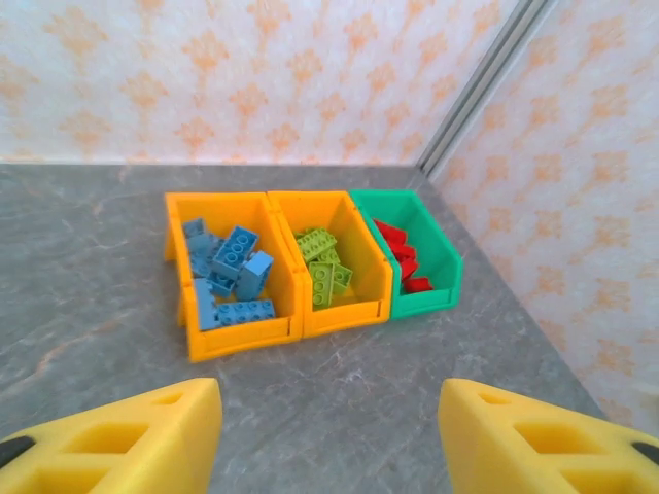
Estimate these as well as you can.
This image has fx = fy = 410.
**Question:** Could you figure out which of the green bin located at 422,301 and the spot at pixel 392,438 is farther away?
**Answer:** The green bin located at 422,301.

**Question:** Could you figure out which of the spot at pixel 292,316 and the spot at pixel 488,456 is farther away?
**Answer:** The spot at pixel 292,316.

**Question:** Could you figure out which of the spot at pixel 213,200 and the spot at pixel 20,448 is farther away?
**Answer:** The spot at pixel 213,200.

**Question:** Could you figure out which of the spot at pixel 607,362 and the spot at pixel 19,139 is farther away?
**Answer:** The spot at pixel 607,362.

**Question:** If I drew a straight line from the spot at pixel 392,438 to the green bin located at 422,301, how long would it be in mm? No need to be exact.
**Answer:** 175 millimeters.

